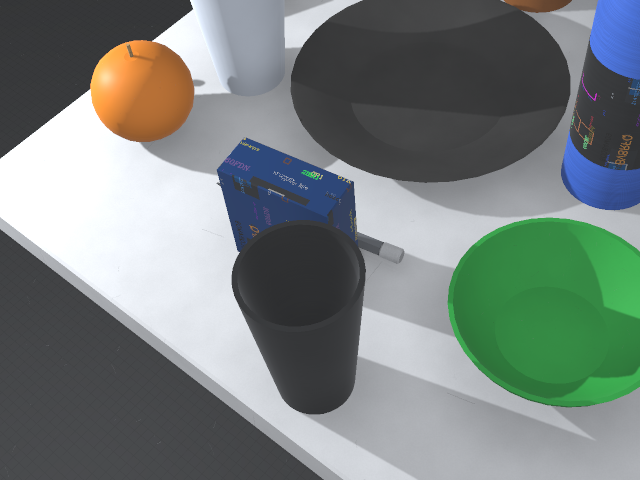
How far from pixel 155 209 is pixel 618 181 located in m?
0.305

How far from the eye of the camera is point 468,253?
1.714ft

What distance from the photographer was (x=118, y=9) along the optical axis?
171.0 cm

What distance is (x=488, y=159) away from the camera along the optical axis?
1.935 feet

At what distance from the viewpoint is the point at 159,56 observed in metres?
0.605

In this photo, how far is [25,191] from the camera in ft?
2.051

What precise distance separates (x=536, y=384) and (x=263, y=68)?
30.0 centimetres

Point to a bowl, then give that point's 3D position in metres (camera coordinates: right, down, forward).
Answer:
(551, 311), at (0.139, 0.043, 0.531)

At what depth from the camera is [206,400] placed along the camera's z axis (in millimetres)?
1201

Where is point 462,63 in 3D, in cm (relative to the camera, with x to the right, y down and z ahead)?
(10.7, -13.2, 66.3)

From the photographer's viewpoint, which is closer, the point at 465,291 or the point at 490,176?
the point at 465,291

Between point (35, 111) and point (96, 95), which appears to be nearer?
point (96, 95)

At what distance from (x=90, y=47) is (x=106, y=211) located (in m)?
1.131

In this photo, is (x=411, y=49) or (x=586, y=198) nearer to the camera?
(x=586, y=198)

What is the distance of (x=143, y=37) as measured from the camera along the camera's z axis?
5.433 feet

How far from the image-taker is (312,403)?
0.492 meters

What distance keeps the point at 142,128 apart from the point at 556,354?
31.0cm

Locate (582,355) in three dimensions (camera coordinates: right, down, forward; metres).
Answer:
(0.152, 0.067, 0.512)
